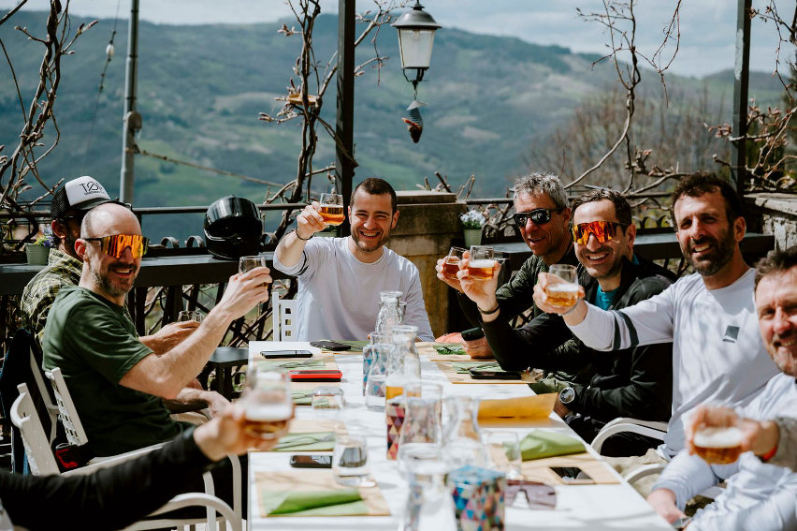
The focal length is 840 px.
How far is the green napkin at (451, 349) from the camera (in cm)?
356.2
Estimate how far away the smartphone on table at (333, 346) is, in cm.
351.0
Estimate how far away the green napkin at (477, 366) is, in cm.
322.9
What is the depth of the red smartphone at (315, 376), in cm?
292.2
